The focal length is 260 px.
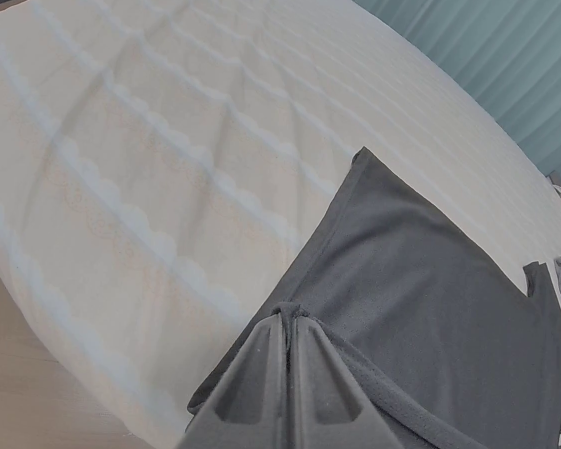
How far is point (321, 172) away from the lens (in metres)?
0.269

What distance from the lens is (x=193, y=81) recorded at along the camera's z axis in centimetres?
25.5

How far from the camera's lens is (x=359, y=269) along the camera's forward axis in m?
0.225

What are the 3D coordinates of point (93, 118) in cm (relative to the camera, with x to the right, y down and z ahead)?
(-16.4, -8.7, 18.4)

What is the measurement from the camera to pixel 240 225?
0.204 m

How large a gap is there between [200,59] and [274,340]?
332 millimetres

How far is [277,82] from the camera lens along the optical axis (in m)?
0.313

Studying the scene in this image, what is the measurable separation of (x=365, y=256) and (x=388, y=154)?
181 mm

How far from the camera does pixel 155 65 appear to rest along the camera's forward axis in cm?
24.4

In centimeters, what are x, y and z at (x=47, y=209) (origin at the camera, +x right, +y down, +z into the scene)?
(-16.4, -0.5, 14.5)

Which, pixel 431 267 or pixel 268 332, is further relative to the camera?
pixel 431 267

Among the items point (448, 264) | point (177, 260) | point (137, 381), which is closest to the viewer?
point (137, 381)

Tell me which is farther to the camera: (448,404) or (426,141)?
(426,141)

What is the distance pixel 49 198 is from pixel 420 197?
1.248 feet

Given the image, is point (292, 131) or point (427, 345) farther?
point (292, 131)

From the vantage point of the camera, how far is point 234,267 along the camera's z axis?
187mm

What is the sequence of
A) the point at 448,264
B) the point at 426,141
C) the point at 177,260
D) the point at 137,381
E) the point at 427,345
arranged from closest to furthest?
the point at 137,381
the point at 177,260
the point at 427,345
the point at 448,264
the point at 426,141

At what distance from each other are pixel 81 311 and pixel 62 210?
0.071m

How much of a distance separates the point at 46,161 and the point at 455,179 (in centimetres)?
55.3

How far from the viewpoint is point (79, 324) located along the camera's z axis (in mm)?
134

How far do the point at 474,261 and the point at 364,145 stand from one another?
218mm

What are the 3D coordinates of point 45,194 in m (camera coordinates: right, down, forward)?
(-0.169, -0.016, 0.148)

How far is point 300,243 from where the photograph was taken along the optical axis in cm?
21.9
